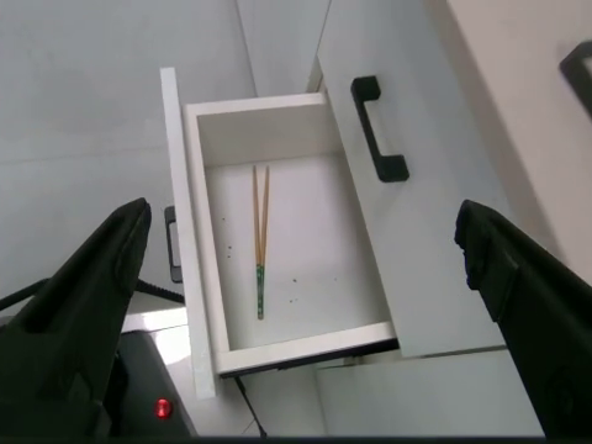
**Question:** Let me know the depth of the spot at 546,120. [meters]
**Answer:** 0.202

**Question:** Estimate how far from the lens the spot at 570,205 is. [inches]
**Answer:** 7.3

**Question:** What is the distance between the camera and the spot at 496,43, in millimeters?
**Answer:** 217

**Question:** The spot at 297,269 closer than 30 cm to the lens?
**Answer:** No

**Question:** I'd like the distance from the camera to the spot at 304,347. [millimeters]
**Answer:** 413

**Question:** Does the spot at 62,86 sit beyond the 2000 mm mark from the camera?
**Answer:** No

